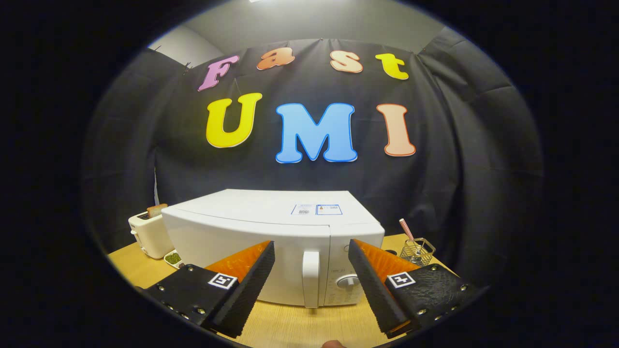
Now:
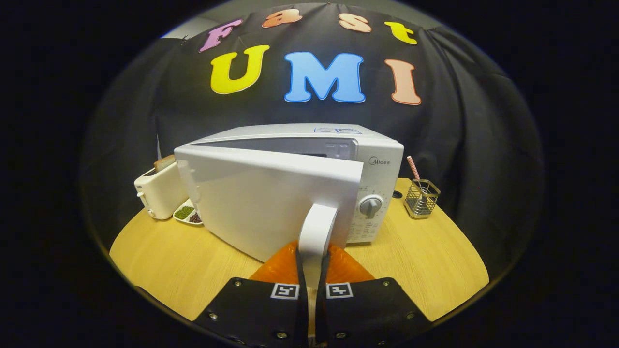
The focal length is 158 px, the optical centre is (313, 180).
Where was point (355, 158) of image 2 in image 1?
[329, 247]
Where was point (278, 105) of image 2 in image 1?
[270, 164]
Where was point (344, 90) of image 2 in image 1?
[335, 148]
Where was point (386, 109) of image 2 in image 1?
[379, 166]
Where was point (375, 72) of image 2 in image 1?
[367, 123]
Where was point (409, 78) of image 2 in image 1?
[402, 124]
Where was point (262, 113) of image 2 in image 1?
[254, 172]
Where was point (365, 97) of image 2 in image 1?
[357, 155]
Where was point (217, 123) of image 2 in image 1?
[211, 176]
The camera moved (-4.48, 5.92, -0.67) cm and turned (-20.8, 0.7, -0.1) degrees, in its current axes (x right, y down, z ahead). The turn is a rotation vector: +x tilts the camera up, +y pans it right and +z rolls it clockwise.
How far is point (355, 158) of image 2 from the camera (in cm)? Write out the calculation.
In image 1: (329, 247)
Lens distortion: too large to triangulate
Estimated depth: about 20.5 cm
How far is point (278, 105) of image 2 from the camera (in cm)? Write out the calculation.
In image 1: (270, 164)
Lens distortion: too large to triangulate
Estimated depth: about 58.7 cm
